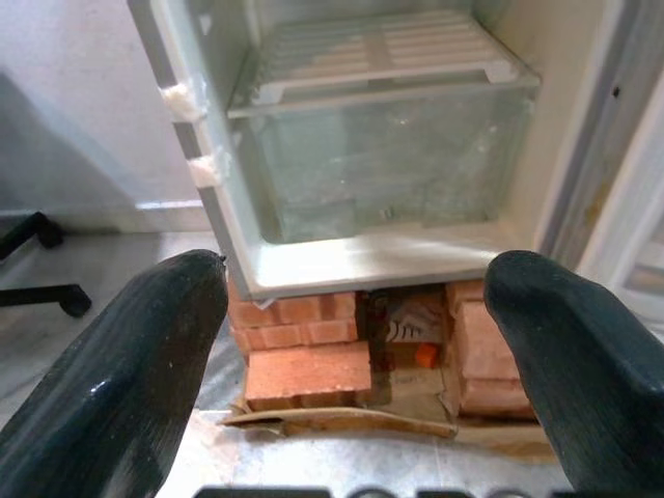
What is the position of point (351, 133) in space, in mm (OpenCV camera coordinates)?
(26, -151, 542)

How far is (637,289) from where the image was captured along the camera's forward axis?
0.412 m

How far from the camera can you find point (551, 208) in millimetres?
522

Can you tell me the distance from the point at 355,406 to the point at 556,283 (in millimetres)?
670

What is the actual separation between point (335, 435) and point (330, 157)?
44.0cm

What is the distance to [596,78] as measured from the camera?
0.408 meters

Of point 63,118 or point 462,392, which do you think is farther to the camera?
point 63,118

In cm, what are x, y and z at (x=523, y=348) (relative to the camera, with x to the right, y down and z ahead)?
(4.0, 2.0, 8.6)

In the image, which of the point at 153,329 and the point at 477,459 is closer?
the point at 153,329

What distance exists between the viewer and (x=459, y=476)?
2.033 ft

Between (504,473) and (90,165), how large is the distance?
3.413 feet

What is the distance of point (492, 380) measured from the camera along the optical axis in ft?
1.914

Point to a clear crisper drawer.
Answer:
[388, 167]

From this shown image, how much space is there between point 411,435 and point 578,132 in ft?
1.635

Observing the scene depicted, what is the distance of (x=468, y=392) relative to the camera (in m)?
0.601

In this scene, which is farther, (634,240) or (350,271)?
(350,271)

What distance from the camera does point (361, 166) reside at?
58.1 cm

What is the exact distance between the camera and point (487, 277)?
101 mm
